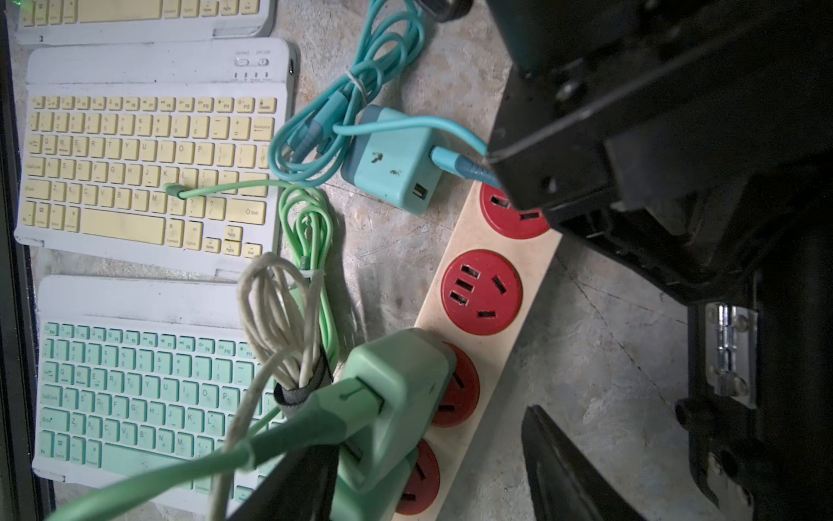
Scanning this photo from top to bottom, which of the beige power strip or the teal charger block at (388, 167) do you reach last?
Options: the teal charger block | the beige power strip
the beige power strip

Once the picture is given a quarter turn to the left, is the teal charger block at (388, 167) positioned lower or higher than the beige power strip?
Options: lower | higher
lower

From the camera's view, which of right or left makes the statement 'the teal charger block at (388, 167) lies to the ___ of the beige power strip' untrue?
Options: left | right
right

